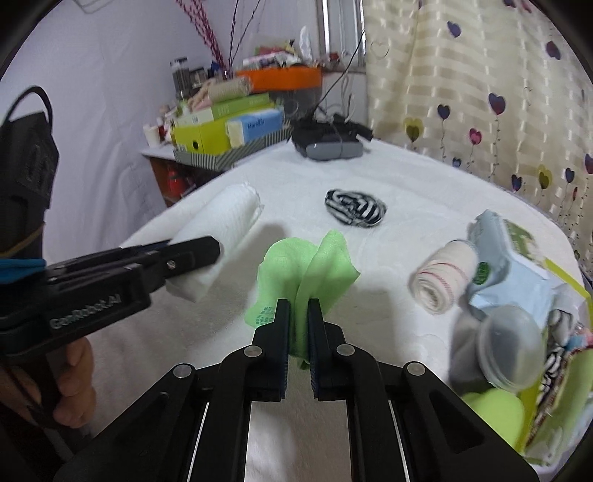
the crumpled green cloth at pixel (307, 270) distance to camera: 14 centimeters.
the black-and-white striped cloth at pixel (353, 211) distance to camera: 26 centimeters.
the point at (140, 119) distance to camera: 72 centimeters.
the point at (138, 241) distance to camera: 28 centimeters.
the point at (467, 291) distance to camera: 18 centimeters.
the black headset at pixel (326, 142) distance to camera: 40 centimeters.
